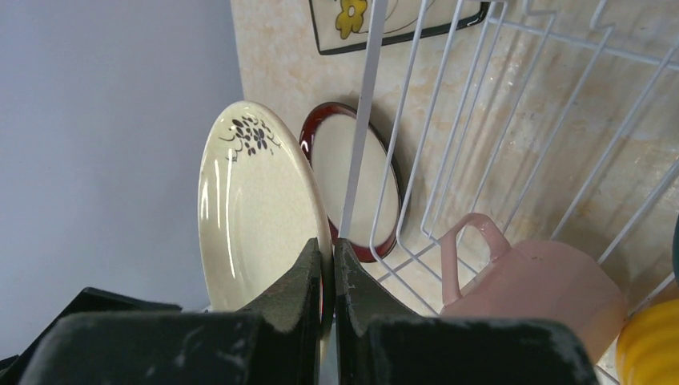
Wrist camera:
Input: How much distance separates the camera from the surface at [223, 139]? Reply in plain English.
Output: Around 20.5 centimetres.
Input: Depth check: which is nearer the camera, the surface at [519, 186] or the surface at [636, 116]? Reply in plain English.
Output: It's the surface at [636, 116].
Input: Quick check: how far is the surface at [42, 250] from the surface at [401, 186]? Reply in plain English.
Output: Best guess: 63.5 centimetres.
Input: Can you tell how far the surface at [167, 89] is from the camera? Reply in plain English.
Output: Looks like 62.9 centimetres.
